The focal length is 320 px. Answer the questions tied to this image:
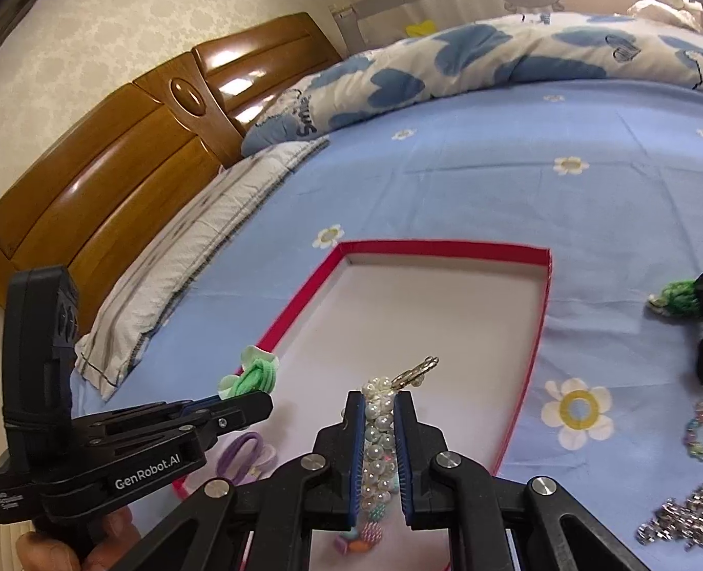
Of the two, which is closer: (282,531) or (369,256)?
(282,531)

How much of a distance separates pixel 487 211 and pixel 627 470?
0.267m

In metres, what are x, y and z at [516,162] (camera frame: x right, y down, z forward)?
(0.203, -0.161, 0.339)

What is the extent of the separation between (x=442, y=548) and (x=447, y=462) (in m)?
0.104

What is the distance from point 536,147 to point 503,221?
0.584 feet

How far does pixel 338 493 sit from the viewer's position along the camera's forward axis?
0.062 m

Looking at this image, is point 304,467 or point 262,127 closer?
point 304,467

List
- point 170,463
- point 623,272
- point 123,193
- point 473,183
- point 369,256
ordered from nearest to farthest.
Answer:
1. point 170,463
2. point 623,272
3. point 369,256
4. point 473,183
5. point 123,193

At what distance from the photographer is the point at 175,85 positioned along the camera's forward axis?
0.807 meters

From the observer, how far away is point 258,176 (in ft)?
2.166

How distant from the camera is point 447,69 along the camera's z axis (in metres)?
0.611

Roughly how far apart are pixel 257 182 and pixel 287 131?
273 mm

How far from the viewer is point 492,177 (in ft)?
1.107

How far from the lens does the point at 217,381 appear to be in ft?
0.971

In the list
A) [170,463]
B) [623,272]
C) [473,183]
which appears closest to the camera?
[170,463]

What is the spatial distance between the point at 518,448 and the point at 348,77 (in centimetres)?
92.4

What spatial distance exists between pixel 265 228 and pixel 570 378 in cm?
49.4

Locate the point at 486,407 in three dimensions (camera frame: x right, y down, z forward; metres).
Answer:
(0.080, 0.072, 0.165)

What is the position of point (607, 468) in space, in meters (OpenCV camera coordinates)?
(0.133, 0.092, 0.102)

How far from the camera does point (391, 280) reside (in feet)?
0.944

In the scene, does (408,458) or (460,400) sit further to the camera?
(460,400)

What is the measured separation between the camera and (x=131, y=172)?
2.432ft

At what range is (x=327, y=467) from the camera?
2.68 inches
